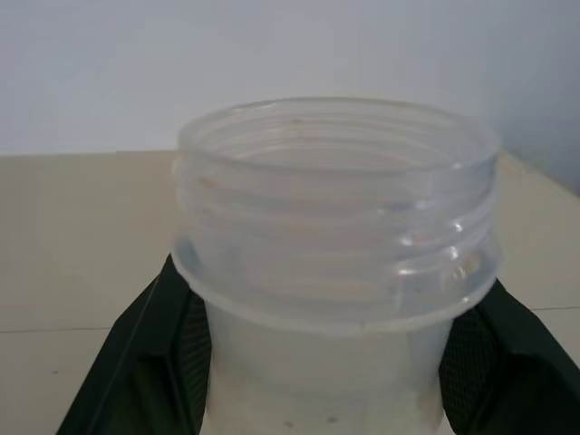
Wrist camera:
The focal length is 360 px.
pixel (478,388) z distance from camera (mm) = 65
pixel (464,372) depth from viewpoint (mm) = 68
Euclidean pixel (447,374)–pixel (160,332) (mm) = 57
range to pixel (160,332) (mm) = 61
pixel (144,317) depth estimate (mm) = 64
